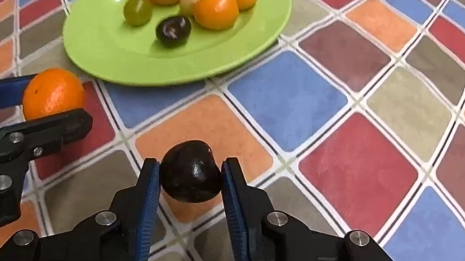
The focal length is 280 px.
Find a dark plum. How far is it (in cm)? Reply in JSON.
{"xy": [191, 177], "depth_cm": 11.4}
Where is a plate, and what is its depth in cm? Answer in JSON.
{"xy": [105, 55], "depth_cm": 22.4}
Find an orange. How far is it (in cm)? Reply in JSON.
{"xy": [53, 92], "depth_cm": 13.6}
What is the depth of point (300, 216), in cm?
13.9
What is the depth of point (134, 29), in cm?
25.9
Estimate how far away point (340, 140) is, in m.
0.16
